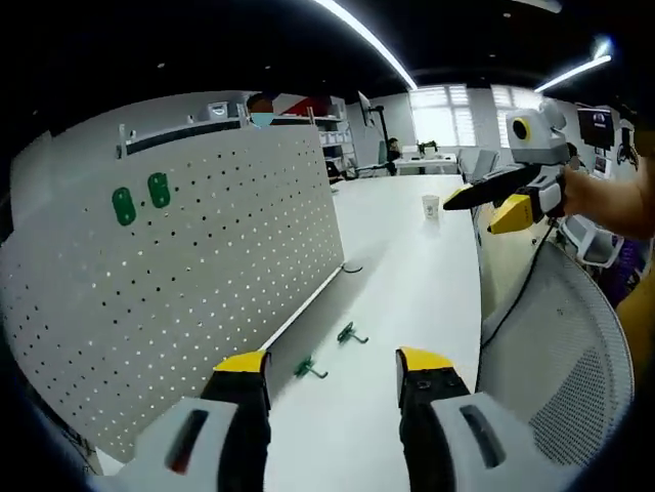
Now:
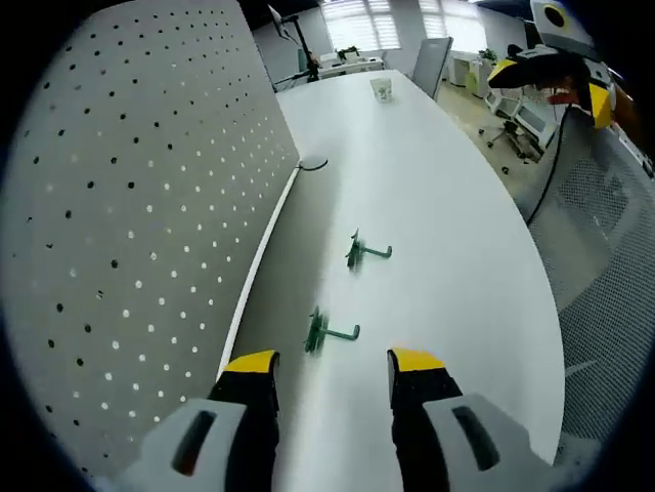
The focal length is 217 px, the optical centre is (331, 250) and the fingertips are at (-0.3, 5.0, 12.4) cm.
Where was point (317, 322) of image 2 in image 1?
[307, 362]
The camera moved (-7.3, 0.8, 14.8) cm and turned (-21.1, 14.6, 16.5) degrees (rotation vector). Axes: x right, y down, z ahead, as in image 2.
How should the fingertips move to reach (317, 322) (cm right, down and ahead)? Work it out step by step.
Same point in image 1: (307, 362)
Lens distortion: too large to triangulate
Depth ≈ 18.9 cm
Right of the camera ≈ -1.4 cm
Down from the camera ≈ 6.5 cm
Offset = (right, down, depth) − fingertips = (-1.4, 6.5, 18.9) − (-0.3, 5.0, 12.4) = (-1.1, 1.5, 6.5) cm
If I closed now, would that point be between the fingertips? no
